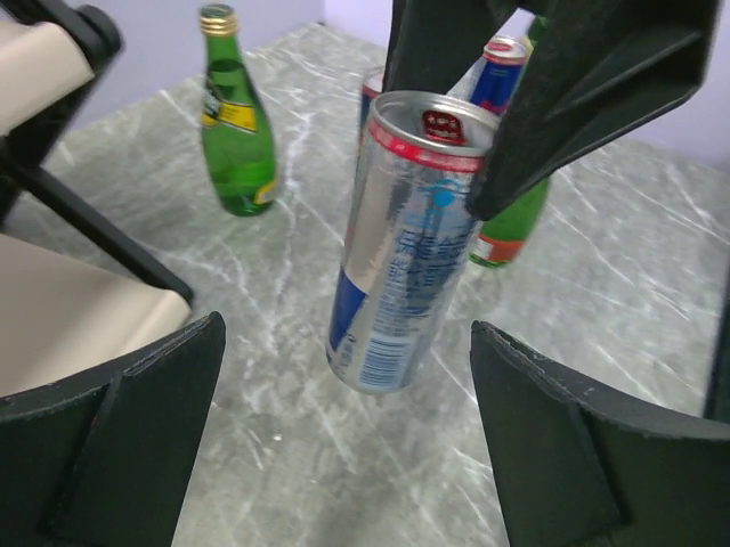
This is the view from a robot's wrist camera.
1. Verify: pixel x=159, y=211 has smaller depth from the camera than pixel x=318, y=56.
yes
2. How far are pixel x=259, y=483 and pixel x=112, y=336 from each other?
Around 154 mm, point to point.
3. Distance from pixel x=273, y=370 to pixel x=58, y=284?
About 188 mm apart.
4. What's nearer the camera in this picture, pixel x=89, y=170 or pixel x=273, y=370?
Pixel x=273, y=370 is nearer the lens.
5. Tell me how far into the scene pixel x=259, y=483 sits, measured from the camera.
Depth: 297 mm.
